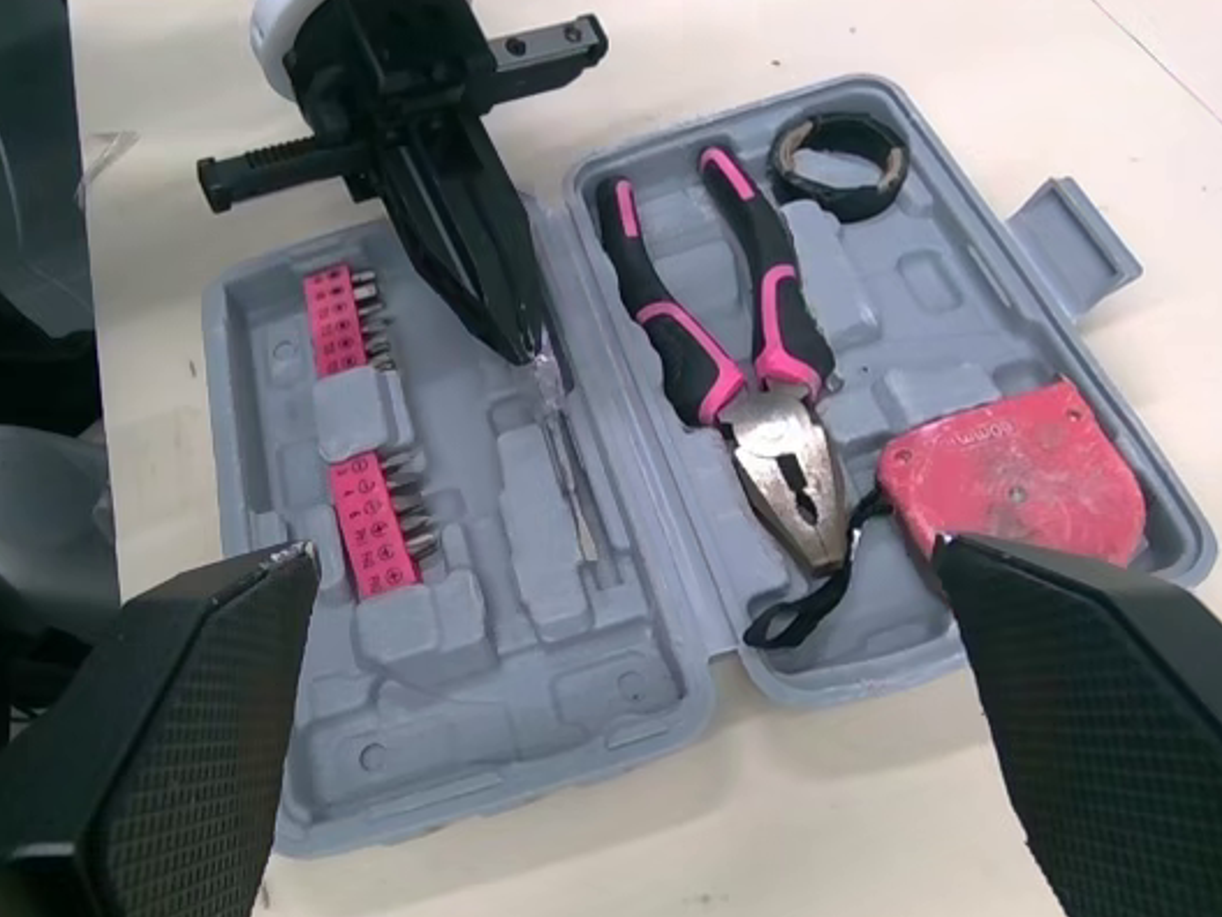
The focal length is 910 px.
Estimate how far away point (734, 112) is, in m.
0.314
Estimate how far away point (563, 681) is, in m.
0.239
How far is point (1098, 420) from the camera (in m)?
0.243
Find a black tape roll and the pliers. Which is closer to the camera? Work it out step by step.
Black tape roll: pixel (850, 133), depth ~ 31.1 cm
Pliers: pixel (783, 455), depth ~ 25.1 cm
Compare the depths: 25.1 < 31.1
Closer to the camera: pliers
